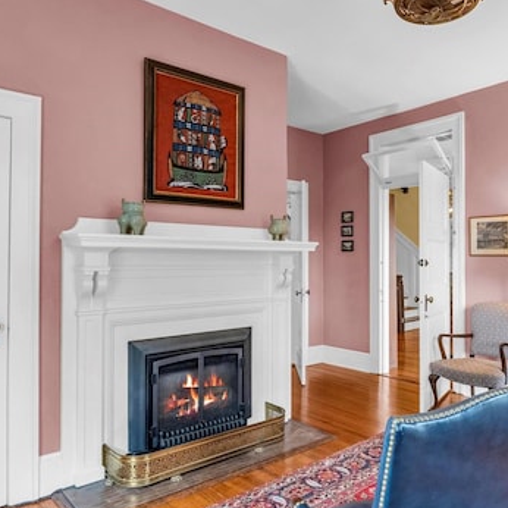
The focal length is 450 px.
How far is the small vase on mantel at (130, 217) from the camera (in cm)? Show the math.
Endpoints: (132, 200), (132, 235)
Actual span ≈ 19.6 cm
Span in the image = 235 - 200 = 35 px
Depth = focal length × actual span / span in the image = 450 × 19.6 / 35 = 252.0 cm
